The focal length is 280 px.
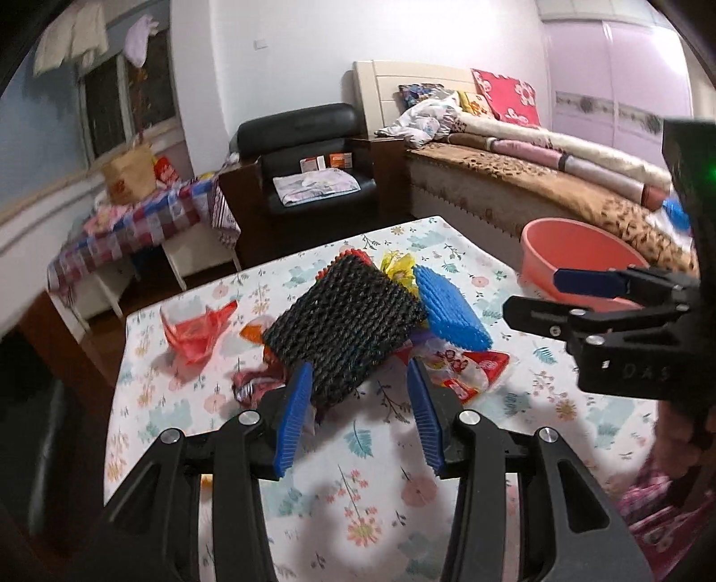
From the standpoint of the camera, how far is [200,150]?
4.537ft

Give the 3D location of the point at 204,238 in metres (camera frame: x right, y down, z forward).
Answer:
(-0.771, -0.283, 1.198)

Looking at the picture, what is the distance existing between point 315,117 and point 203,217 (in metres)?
0.95

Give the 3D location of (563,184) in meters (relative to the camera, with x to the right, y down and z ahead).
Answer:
(0.606, -0.328, 0.600)

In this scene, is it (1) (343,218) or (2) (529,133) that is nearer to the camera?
(2) (529,133)

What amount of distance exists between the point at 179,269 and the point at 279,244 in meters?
0.59

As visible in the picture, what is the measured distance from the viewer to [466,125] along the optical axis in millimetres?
1152

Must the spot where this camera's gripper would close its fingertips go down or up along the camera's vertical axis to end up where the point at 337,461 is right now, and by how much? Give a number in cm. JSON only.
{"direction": "down", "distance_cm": 7.8}

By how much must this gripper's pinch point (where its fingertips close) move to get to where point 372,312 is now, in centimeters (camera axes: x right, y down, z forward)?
(0.9, -2.4, 4.7)

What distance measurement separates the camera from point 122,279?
1.27 metres

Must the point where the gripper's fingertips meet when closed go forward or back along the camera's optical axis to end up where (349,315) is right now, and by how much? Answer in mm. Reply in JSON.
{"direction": "forward", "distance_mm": 52}

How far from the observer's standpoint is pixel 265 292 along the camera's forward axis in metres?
0.33

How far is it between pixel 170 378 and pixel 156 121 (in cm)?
207.0

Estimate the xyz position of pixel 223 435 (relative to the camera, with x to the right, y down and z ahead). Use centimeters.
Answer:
(-3.9, 4.0, 6.5)

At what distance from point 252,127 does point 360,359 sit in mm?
1766

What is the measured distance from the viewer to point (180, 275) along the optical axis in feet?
4.16

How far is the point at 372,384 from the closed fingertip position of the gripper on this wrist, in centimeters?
9.0

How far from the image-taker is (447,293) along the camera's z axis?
202 mm

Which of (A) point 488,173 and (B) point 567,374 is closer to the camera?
(B) point 567,374

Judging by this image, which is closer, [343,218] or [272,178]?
[343,218]

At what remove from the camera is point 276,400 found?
89 millimetres

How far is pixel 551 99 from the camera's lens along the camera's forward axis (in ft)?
6.15

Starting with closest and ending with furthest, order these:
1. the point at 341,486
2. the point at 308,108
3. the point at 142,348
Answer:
1. the point at 341,486
2. the point at 142,348
3. the point at 308,108

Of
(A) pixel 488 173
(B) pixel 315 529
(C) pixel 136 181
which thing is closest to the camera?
(B) pixel 315 529

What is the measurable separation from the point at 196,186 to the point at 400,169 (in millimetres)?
988

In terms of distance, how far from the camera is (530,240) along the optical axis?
33.1 centimetres

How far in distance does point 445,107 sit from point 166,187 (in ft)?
5.69
